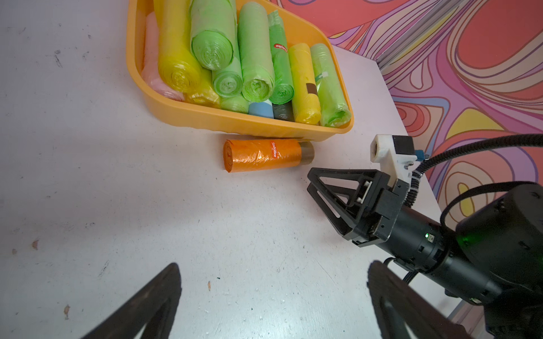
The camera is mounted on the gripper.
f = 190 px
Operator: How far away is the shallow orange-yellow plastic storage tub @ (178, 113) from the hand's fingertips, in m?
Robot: 0.198 meters
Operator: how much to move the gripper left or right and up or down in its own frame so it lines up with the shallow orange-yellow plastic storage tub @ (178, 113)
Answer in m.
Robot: 0.109 meters left, 0.040 meters up
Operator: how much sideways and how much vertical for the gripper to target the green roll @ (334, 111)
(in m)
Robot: 0.104 meters right, 0.023 meters up
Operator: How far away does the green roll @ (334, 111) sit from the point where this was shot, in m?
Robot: 0.316 meters
